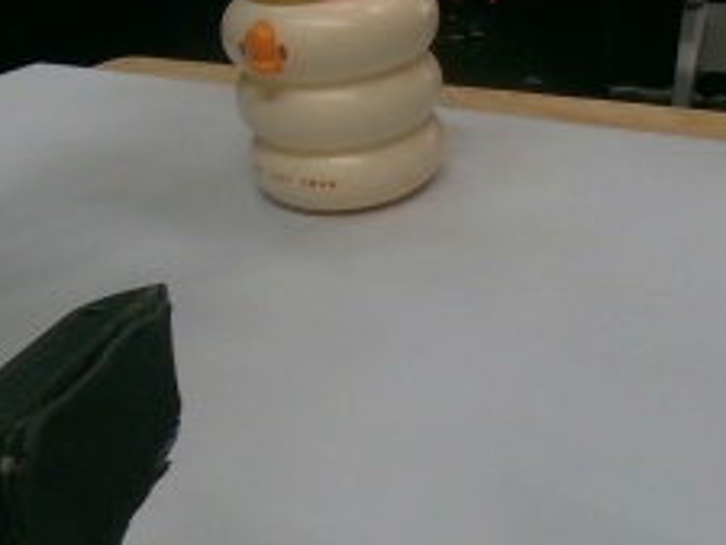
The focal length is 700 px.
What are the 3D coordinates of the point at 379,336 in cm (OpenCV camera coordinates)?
(0.6, 2.4, 26.3)

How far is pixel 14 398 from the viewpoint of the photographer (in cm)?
6.9

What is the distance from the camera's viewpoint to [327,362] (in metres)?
0.254

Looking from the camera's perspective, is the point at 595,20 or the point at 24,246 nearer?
the point at 24,246

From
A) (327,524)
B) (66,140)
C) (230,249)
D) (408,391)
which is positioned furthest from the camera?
(66,140)

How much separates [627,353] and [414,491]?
0.092 meters

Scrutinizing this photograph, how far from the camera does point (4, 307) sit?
31.2 cm

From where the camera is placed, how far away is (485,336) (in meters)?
0.255

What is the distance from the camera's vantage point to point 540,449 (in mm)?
207

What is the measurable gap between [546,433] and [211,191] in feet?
0.801

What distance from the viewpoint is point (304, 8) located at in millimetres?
304

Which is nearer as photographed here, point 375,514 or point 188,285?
point 375,514

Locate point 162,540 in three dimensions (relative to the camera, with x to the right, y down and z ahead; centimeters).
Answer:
(-5.6, 7.5, 19.7)

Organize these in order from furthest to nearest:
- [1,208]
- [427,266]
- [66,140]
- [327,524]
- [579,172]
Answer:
[66,140]
[1,208]
[579,172]
[427,266]
[327,524]

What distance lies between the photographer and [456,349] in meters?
0.252

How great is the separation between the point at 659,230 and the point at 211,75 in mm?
443

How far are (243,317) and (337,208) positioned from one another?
0.084 meters

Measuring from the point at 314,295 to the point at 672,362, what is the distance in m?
0.140

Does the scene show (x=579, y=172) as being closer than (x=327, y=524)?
No

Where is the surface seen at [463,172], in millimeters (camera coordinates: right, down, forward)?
(54, -53, 375)

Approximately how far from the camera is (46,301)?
0.312m

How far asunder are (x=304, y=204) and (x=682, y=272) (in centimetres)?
17.4

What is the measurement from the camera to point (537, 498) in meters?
0.192
